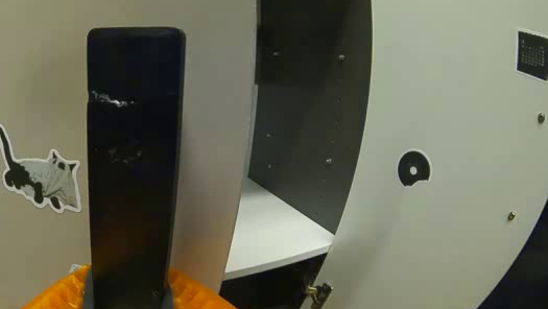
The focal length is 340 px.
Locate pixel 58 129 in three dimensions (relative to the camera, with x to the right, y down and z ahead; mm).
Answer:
(-87, -11, 115)

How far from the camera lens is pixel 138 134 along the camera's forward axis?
0.088 meters

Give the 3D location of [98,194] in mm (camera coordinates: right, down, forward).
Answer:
(-52, 15, 91)

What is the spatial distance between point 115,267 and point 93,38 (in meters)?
0.086

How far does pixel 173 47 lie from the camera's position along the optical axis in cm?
8.2

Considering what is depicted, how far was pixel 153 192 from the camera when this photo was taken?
95 mm

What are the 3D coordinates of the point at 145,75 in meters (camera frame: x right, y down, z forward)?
(-0.034, -0.025, 0.083)

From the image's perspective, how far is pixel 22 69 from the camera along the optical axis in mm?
98

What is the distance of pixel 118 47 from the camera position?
0.078 m

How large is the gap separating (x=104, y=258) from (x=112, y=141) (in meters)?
0.048

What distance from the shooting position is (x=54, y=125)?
4.48 inches

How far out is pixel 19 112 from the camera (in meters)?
0.104

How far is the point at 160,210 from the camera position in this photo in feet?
0.319

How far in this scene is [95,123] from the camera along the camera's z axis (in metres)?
0.084
